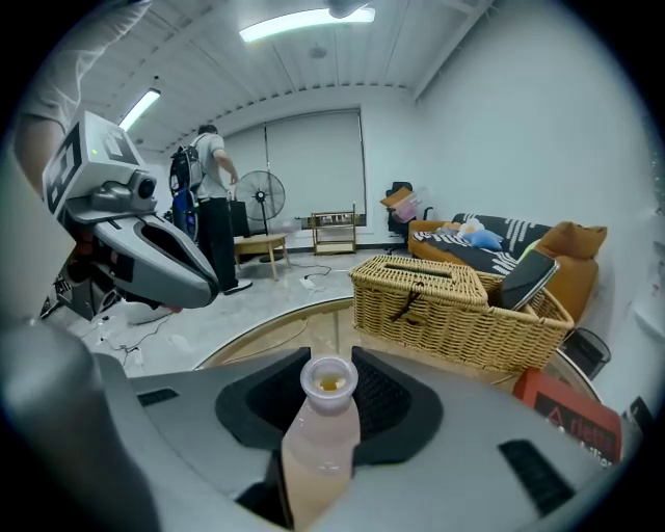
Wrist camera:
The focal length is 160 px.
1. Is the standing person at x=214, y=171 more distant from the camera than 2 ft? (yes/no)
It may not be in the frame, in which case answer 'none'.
Yes
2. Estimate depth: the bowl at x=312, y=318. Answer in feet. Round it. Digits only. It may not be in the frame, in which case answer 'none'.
none
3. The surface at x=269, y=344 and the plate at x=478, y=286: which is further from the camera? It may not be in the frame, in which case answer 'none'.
none
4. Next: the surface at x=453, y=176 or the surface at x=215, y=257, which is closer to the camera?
surface at x=215, y=257
